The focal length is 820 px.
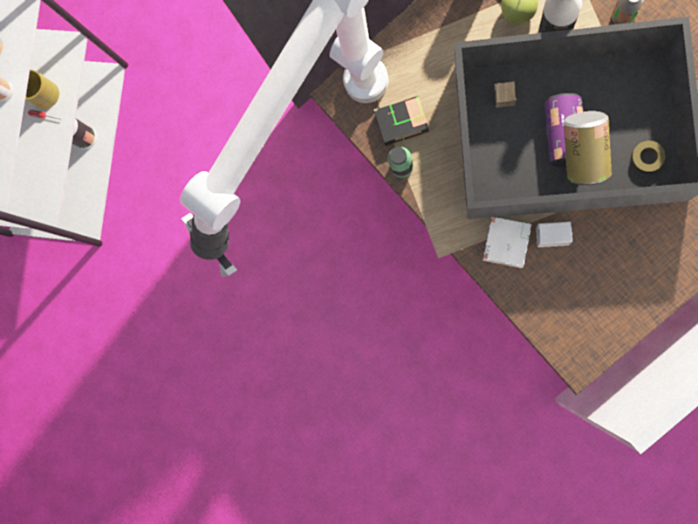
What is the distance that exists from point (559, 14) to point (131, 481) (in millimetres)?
1593

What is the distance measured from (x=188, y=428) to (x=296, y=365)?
335 mm

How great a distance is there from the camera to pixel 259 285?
86.65 inches

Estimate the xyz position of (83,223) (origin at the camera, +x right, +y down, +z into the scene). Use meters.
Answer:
(-0.739, -0.108, 2.277)

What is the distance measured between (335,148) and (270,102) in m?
0.992

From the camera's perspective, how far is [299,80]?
1.224 metres

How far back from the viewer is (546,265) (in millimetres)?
1512

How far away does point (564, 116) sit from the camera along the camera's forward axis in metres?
1.466

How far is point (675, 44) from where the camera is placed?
57.32 inches

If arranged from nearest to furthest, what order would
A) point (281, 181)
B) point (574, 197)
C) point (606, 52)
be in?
1. point (574, 197)
2. point (606, 52)
3. point (281, 181)

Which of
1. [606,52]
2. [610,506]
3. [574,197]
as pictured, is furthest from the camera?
[610,506]

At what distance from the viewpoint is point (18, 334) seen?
2.279 m

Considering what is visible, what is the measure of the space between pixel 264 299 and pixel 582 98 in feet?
3.353

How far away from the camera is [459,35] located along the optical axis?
1578 mm

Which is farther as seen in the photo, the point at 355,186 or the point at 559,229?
the point at 355,186

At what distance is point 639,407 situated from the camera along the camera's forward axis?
1282 mm

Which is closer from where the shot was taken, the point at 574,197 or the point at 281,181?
the point at 574,197

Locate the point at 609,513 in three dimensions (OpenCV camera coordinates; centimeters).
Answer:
(64.3, 62.0, 202.4)

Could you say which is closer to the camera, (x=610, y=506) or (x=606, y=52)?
(x=606, y=52)

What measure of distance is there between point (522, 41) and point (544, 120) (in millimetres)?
167

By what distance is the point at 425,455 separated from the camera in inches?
82.57

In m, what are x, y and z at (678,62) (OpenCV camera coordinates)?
(0.582, -0.352, 1.448)

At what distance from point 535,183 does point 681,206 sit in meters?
0.265
